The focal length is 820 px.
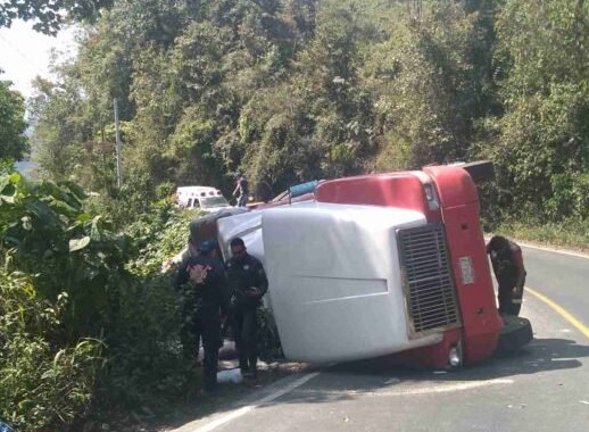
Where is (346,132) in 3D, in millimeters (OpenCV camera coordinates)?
(2370, -3824, 37724)

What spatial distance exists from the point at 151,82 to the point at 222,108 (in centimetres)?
673

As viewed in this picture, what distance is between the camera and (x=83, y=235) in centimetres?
759

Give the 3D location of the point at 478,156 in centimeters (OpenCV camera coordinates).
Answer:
(691, -225, 3087)

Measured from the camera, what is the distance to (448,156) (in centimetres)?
3227

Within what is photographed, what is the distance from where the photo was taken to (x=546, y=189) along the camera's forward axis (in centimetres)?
2928

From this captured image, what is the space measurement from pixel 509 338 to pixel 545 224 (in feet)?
64.5

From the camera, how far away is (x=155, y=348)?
8041 mm

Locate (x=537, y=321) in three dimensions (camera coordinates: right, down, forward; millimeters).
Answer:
(3549, 1537, 11934)

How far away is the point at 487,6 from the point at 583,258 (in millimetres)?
17466

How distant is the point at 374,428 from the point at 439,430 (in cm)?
53

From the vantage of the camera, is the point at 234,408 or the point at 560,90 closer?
the point at 234,408

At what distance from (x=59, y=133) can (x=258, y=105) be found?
70.7 feet

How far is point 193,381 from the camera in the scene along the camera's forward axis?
8.14 metres

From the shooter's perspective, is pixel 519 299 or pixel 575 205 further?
pixel 575 205

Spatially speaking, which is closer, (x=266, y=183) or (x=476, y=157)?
(x=476, y=157)

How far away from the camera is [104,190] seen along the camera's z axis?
20.7 meters

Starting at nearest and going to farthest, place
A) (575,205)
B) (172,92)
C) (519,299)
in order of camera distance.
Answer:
(519,299)
(575,205)
(172,92)

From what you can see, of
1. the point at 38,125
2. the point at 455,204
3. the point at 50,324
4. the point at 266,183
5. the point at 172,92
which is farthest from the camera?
the point at 38,125

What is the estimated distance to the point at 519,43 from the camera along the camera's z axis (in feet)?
96.9

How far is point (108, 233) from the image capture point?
25.4ft

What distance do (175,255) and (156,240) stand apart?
8.48ft

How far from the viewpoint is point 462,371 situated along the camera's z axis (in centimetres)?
862
